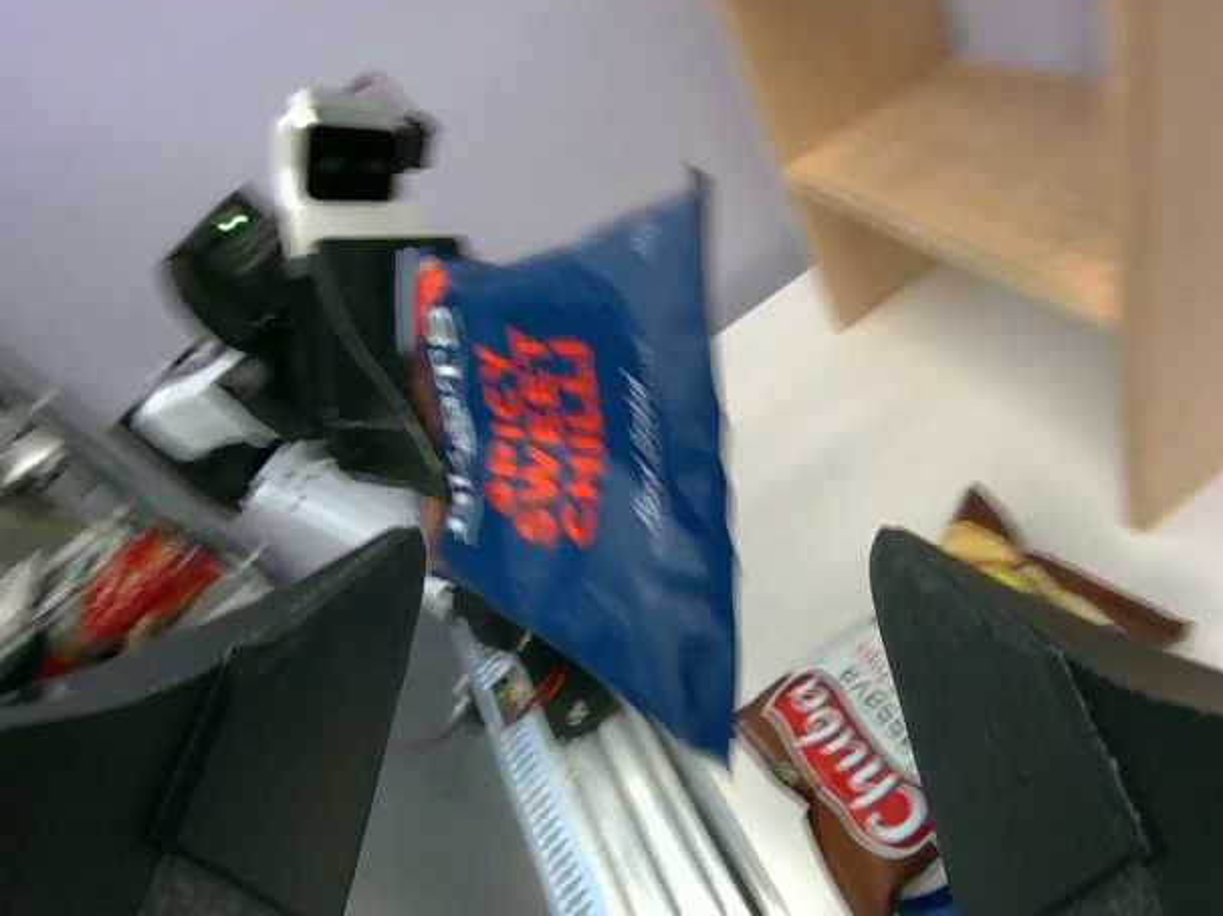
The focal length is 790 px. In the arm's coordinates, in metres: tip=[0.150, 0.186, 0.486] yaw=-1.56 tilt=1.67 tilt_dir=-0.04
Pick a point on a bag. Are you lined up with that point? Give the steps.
Bag: pixel (568, 390)
Where the gripper would land if lowered vertically: (740, 677)
Gap right in the picture ≈ -0.027 m
Gap up in the picture ≈ 0.068 m
Picture right, in the arm's axes = (cos(yaw), sin(yaw)) = (cos(-1.56), sin(-1.56)) = (0.011, -1.000)
Picture up, in the arm's axes = (-sin(yaw), cos(yaw)) = (1.000, 0.011)
Move = gap right × picture right + gap up × picture up = -0.027 × (0.011, -1.000) + 0.068 × (1.000, 0.011) = (0.068, 0.028) m
Target = tip + move = (0.150, 0.186) + (0.068, 0.028) = (0.218, 0.214) m
Length of the move = √(0.068² + 0.028²) = 0.074 m
Lined up (within 0.02 m)? 0.074 ≥ 0.02, so no
